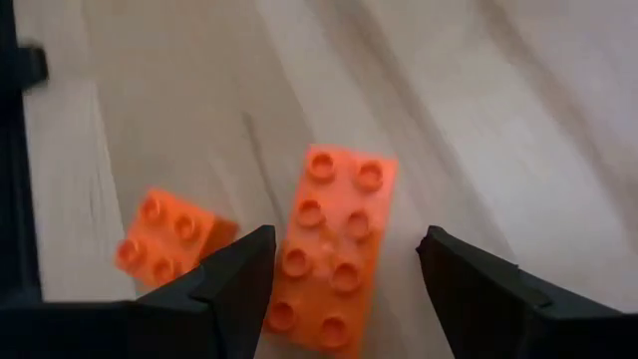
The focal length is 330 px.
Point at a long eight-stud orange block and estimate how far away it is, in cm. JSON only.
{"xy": [331, 249], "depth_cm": 10.2}
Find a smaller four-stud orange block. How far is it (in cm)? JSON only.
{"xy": [164, 237], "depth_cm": 11.6}
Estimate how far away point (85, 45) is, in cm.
17.6
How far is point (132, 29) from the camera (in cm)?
17.2
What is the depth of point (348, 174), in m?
0.108
